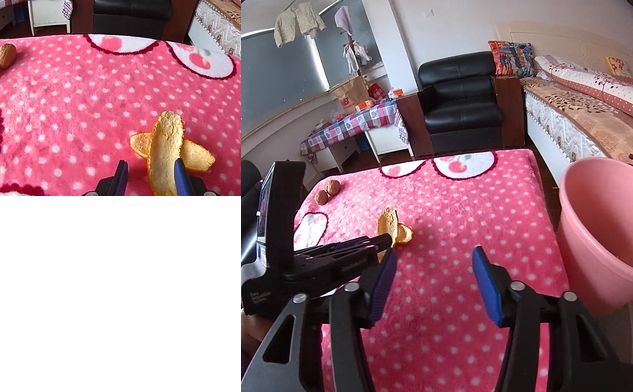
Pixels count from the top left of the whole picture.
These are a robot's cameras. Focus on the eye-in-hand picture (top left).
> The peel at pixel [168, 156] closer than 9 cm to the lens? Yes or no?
no
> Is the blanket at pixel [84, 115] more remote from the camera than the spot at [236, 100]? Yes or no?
no
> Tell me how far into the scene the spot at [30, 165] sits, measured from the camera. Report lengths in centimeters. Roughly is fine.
That's 12 cm.
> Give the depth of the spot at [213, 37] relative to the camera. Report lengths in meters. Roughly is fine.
0.84 m, roughly.
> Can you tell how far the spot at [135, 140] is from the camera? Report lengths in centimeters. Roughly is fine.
Around 13 cm.
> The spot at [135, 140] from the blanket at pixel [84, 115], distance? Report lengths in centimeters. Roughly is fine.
roughly 6 cm
